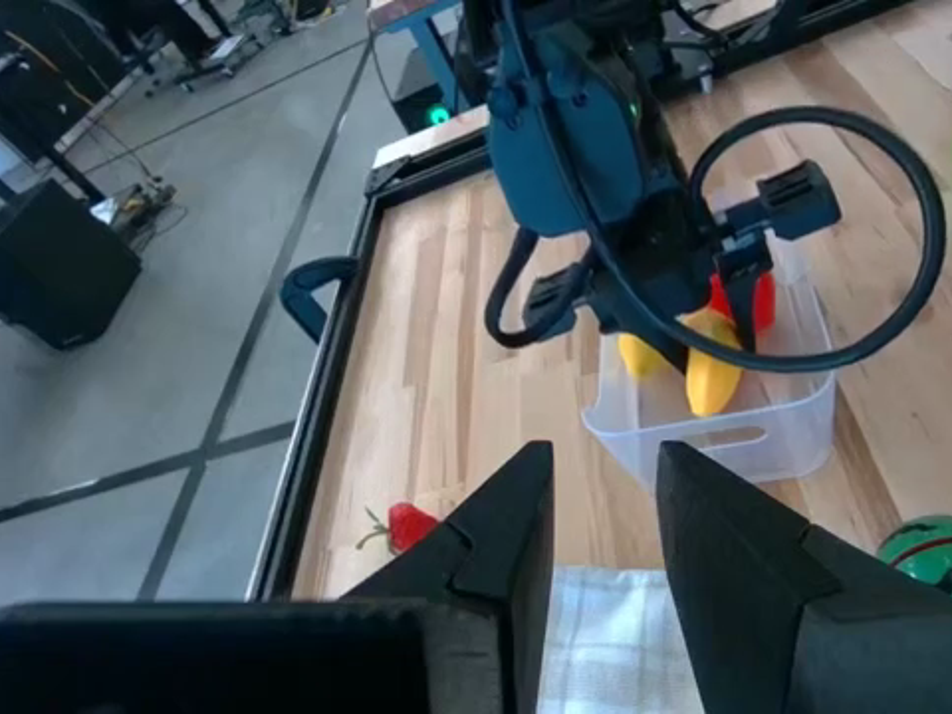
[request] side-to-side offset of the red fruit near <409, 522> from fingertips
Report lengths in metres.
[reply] 0.117 metres to the left.
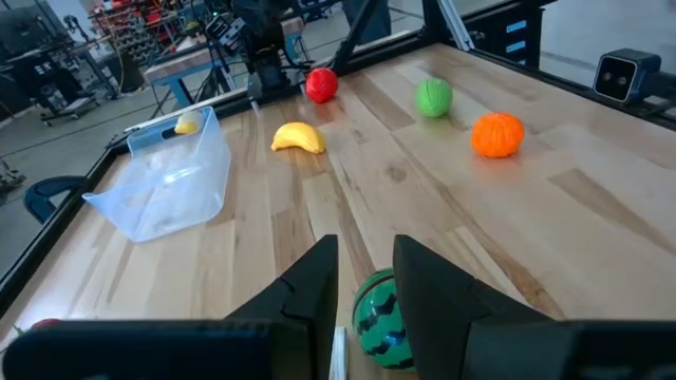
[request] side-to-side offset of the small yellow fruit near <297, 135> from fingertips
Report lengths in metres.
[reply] 0.075 metres to the left.
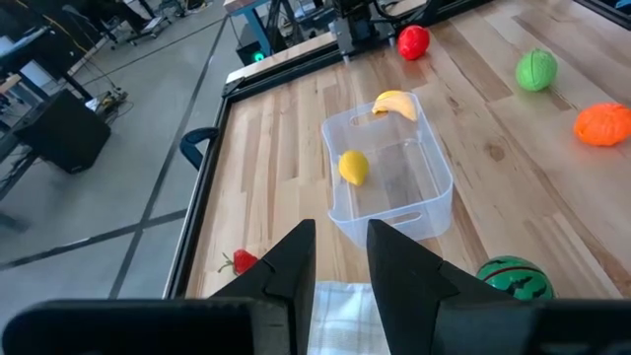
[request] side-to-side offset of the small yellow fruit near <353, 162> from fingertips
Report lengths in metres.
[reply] 0.041 metres to the right.
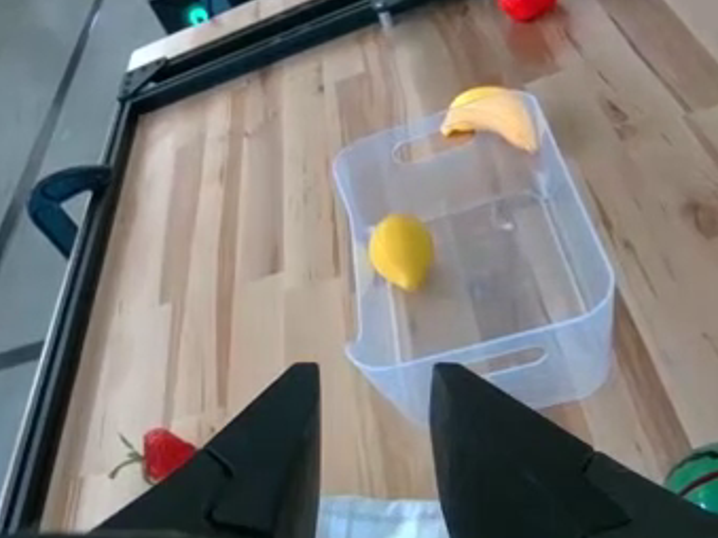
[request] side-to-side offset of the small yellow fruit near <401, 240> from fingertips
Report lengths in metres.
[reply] 0.041 metres to the right.
